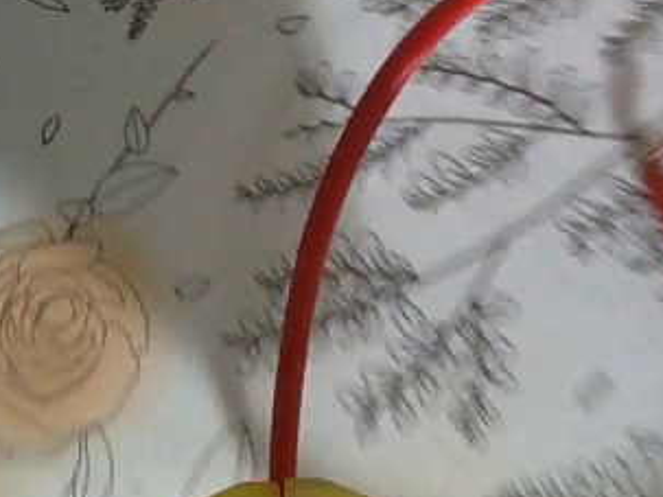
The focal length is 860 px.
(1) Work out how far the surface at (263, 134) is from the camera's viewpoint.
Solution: about 112 millimetres
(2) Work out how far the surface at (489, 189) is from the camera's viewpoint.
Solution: about 109 millimetres
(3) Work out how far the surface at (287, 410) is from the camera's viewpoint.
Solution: about 104 millimetres
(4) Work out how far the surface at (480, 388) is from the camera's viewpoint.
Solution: about 106 millimetres
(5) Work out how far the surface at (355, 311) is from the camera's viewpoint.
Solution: about 108 millimetres
